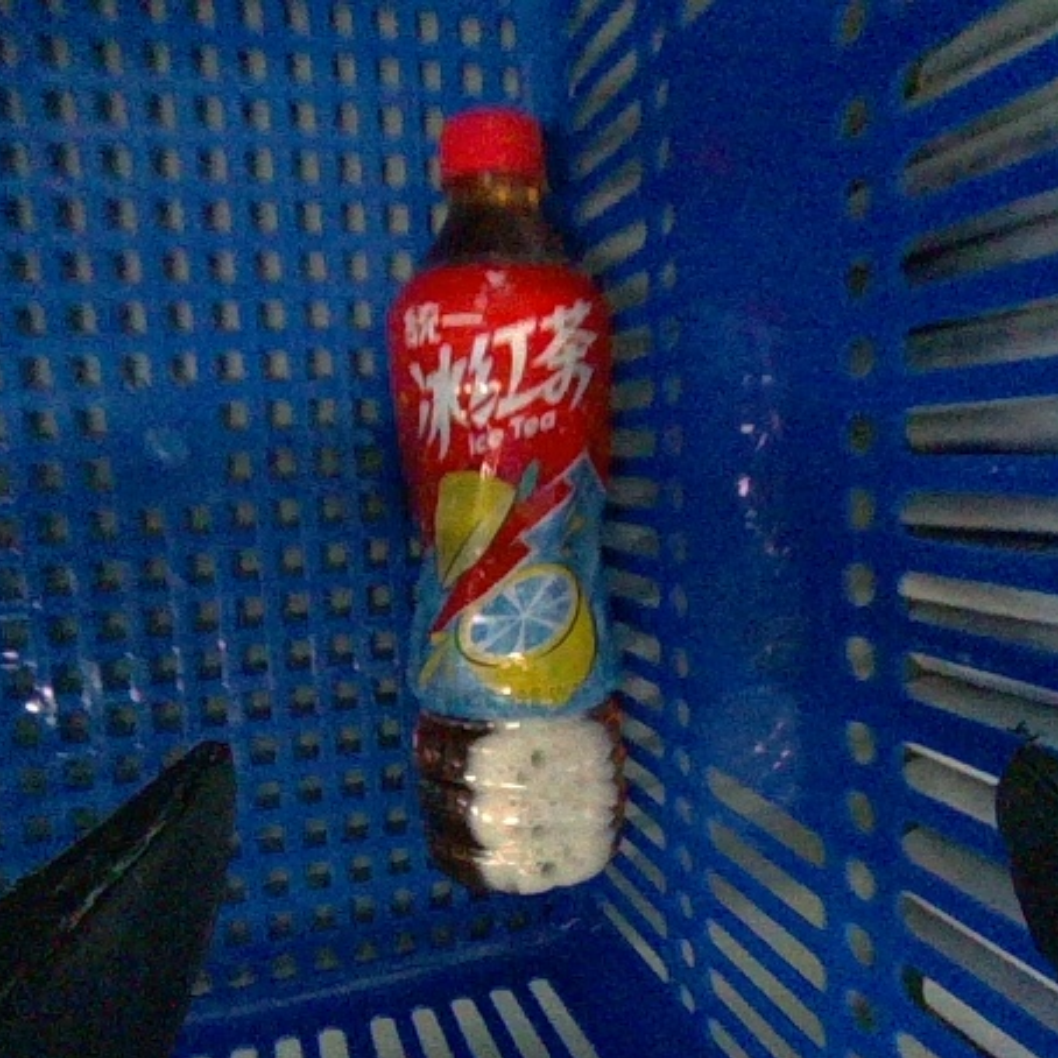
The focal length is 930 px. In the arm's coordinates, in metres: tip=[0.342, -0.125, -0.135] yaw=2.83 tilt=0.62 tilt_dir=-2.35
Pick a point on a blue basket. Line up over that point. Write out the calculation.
Blue basket: pixel (933, 257)
Going straight down, the gripper lands at: (351, 650)
Gap right in the image ≈ 0.075 m
Gap up in the image ≈ 0.080 m
Image right, in the arm's axes = (cos(yaw), sin(yaw)) = (cos(2.83), sin(2.83)) = (-0.952, 0.307)
Image up, in the arm's axes = (-sin(yaw), cos(yaw)) = (-0.307, -0.952)
Move = gap right × image right + gap up × image up = 0.075 × (-0.952, 0.307) + 0.080 × (-0.307, -0.952) = (-0.096, -0.053) m
Target = tip + move = (0.342, -0.125) + (-0.096, -0.053) = (0.246, -0.178) m
Length of the move = √((-0.096)² + (-0.053)²) = 0.110 m
Lined up to begin with (within 0.02 m)? 0.110 ≥ 0.02, so no
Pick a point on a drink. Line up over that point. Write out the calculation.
Drink: pixel (497, 325)
Going straight down, the gripper lands at: (351, 650)
Gap right in the image ≈ 0.027 m
Gap up in the image ≈ 0.090 m
Image right, in the arm's axes = (cos(yaw), sin(yaw)) = (cos(2.83), sin(2.83)) = (-0.952, 0.307)
Image up, in the arm's axes = (-sin(yaw), cos(yaw)) = (-0.307, -0.952)
Move = gap right × image right + gap up × image up = 0.027 × (-0.952, 0.307) + 0.090 × (-0.307, -0.952) = (-0.053, -0.077) m
Target = tip + move = (0.342, -0.125) + (-0.053, -0.077) = (0.289, -0.202) m
Length of the move = √((-0.053)² + (-0.077)²) = 0.093 m
Lined up to begin with (within 0.02 m)? 0.093 ≥ 0.02, so no
